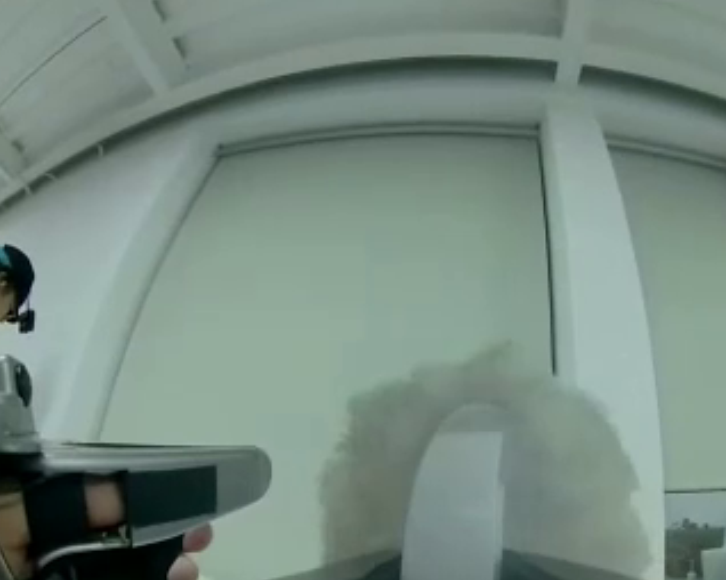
the depth at point (549, 250)? Tell me briefly.
Answer: Its depth is about 1071mm.
I want to know how far point (234, 293) is from point (368, 325). Tell me briefly.
Answer: 543mm
What's the camera depth reading for point (234, 293)? Tell me briefly.
Answer: Roughly 1308mm from the viewpoint.
What's the camera's distance to point (697, 416)? Tell me briefly.
Answer: 623mm or so.
Point (549, 250) is how far from point (345, 350)? Tell me briefly.
Answer: Straight line: 746mm.
depth check: point (345, 350) vs point (569, 325), which is farther
Tell me briefly.
Answer: That's point (345, 350).
